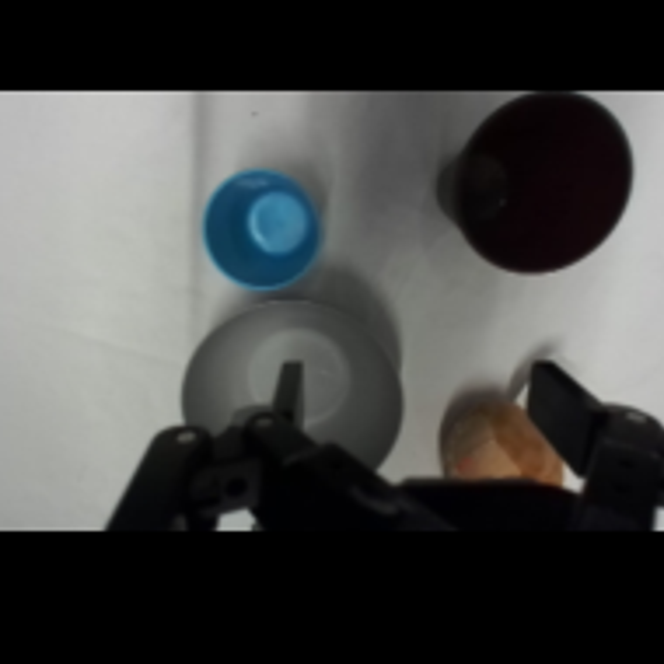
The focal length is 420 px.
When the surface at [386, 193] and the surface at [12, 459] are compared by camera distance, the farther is the surface at [12, 459].
